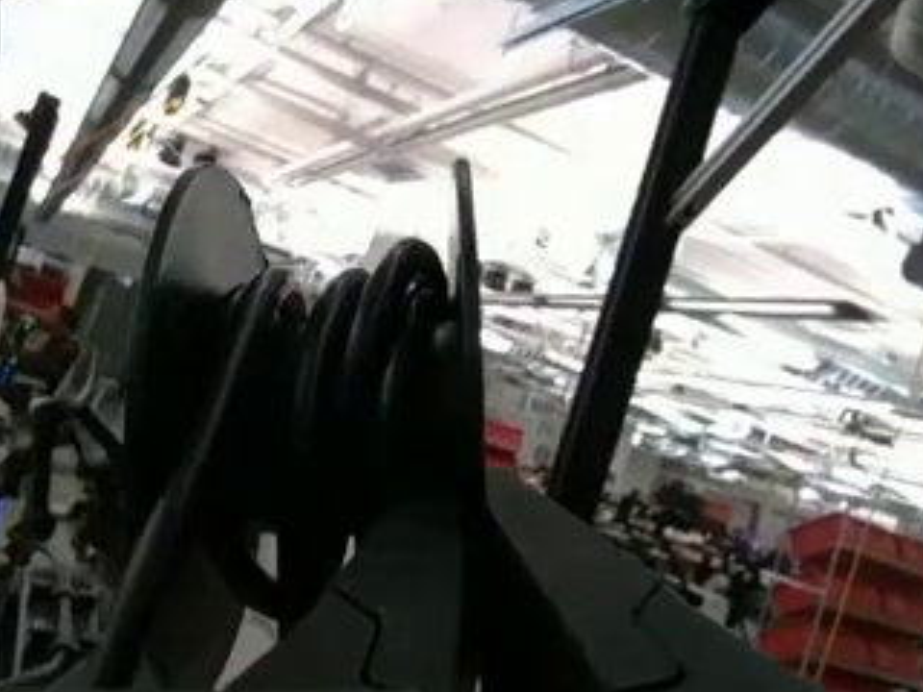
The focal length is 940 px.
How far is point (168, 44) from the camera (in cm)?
329.2
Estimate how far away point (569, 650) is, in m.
0.066
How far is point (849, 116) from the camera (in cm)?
325.6
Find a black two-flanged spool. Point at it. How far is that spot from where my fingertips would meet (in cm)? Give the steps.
Where the fingertips would meet: pixel (455, 511), depth ≈ 11.0 cm
Black two-flanged spool: pixel (301, 407), depth ≈ 11.3 cm
Ahead = object depth − fingertip depth = 11.3 − 11.0 = 0.3 cm
Right of the fingertips ≈ -1.8 cm
Down from the fingertips ≈ -1.2 cm
Distance = √(ahead² + right² + down²) = √(0.3² + (-1.8)² + (-1.2)²) = 2.2 cm
